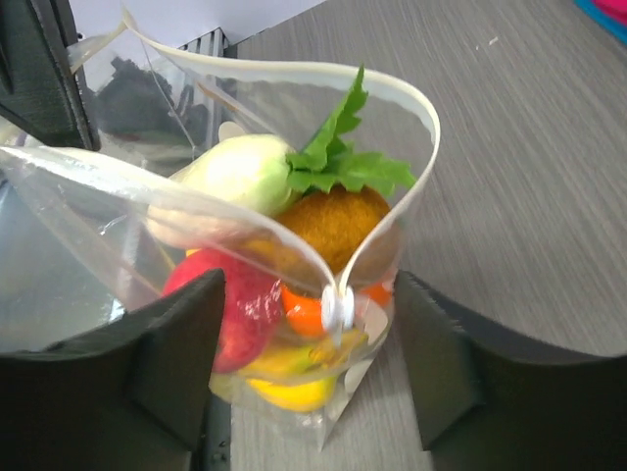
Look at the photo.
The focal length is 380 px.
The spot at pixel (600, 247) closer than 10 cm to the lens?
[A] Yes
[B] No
[B]
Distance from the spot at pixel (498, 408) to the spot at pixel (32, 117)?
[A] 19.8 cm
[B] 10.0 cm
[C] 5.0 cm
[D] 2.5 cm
[A]
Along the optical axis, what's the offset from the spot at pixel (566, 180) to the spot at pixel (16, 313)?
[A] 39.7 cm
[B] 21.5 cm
[B]
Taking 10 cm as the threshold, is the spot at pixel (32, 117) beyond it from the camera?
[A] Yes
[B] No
[A]
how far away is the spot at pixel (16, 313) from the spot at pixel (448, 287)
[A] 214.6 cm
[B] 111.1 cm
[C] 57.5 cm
[C]
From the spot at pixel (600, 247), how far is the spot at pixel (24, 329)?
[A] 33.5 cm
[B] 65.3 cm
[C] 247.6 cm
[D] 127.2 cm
[B]
